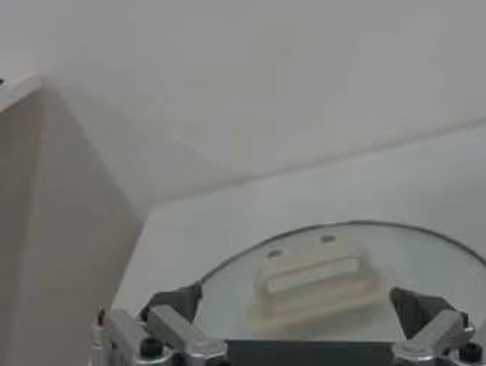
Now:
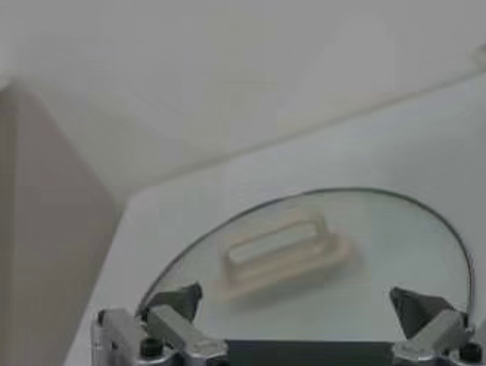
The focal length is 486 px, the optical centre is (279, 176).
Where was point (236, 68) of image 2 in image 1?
[272, 89]
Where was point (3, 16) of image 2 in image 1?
[43, 18]
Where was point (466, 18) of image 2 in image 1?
out of view
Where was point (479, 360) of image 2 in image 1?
on the gripper
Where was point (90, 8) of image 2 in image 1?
[131, 16]
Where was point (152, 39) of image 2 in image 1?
[190, 52]
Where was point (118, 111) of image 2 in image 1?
[148, 122]
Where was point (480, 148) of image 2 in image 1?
out of view
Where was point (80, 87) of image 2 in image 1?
[112, 95]
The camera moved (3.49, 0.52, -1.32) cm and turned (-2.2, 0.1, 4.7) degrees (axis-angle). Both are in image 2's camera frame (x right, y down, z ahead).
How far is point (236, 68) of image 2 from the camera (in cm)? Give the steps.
In image 1: (272, 89)
Lens distortion: small
Corrected for the turn = (272, 89) rotated by (2.2, -0.1, -4.7) degrees = (263, 71)
Shift in x = 263 - 236 = 27 px
Pixels from centre = 263 - 279 = -16 px
Depth = (focal length * move right - pixels from centre * move ahead) / shift = (486 * 3.49 - (-16) * (-1.32)) / 27 = (1696.14 - 21.12) / 27 = 1675.02 / 27 = 62.0 cm
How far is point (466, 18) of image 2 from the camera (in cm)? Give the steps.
In image 1: out of view, so can't triangulate
Depth ~ 60.2 cm
